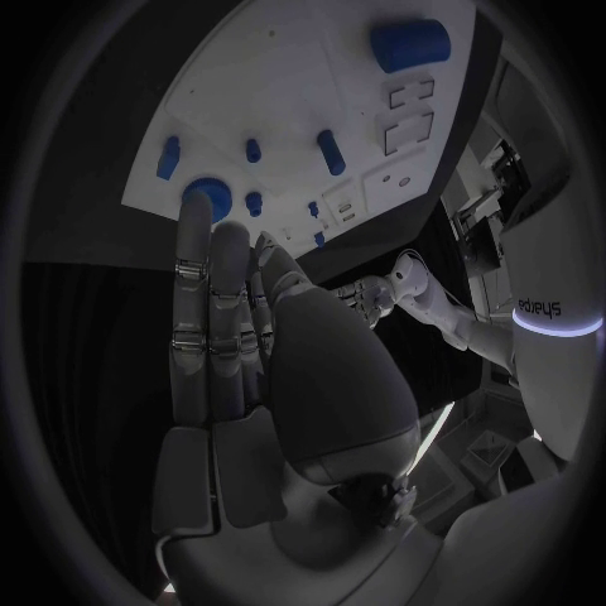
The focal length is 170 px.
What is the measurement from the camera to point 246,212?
234mm

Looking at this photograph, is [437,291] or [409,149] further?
[437,291]

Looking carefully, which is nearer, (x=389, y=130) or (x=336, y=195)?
(x=389, y=130)

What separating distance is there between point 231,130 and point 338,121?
10.3cm

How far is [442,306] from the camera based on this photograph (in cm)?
42.2

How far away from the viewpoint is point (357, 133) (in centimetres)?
15.6

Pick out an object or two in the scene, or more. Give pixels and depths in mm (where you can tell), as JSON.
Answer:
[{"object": "blue disc", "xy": [220, 198], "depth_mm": 175}, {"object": "large blue cylinder", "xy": [410, 44]}]

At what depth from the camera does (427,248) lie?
1066 mm

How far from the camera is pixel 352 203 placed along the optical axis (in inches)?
11.04

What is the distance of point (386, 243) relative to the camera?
1.827 ft

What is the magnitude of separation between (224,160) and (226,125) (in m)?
0.044

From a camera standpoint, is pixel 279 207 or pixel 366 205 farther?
pixel 366 205

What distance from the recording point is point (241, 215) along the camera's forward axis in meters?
0.235

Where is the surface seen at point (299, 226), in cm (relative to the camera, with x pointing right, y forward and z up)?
(0.3, 31.8, 11.7)

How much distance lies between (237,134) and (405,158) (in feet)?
0.772

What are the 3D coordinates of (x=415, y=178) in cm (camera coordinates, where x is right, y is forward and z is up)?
(22.0, 24.1, 18.4)

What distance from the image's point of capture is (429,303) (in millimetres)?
424

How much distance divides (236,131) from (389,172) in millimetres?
227
